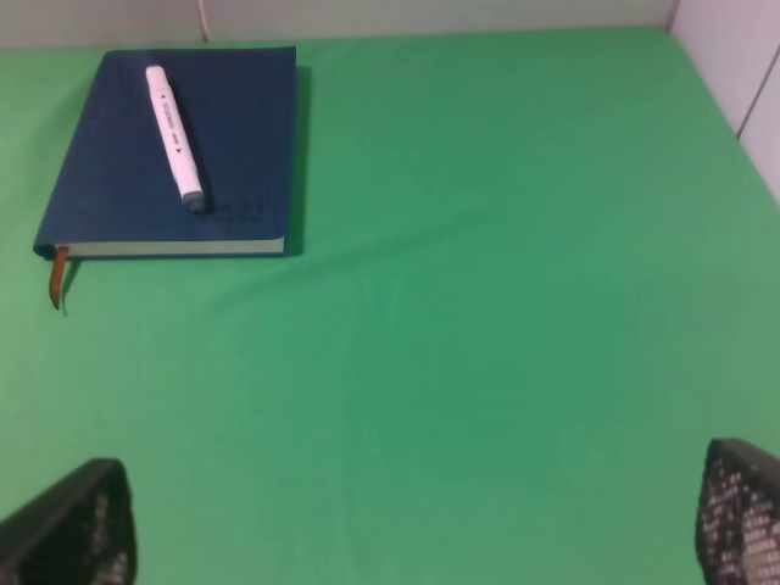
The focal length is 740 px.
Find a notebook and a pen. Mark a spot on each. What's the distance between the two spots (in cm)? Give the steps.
Notebook: at (115, 204), depth ≈ 49.1 cm
Pen: at (166, 112), depth ≈ 52.7 cm
Offset in the image plane ≈ 7.2 cm
Depth offset = 52.7 - 49.1 = 3.6 cm
Straight-line distance = √(offset in the image plane² + depth offset²) = √(7.2² + 3.6²) = 8.0 cm
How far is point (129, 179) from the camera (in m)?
0.51
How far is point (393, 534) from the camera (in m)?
0.37
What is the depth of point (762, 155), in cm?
55.1
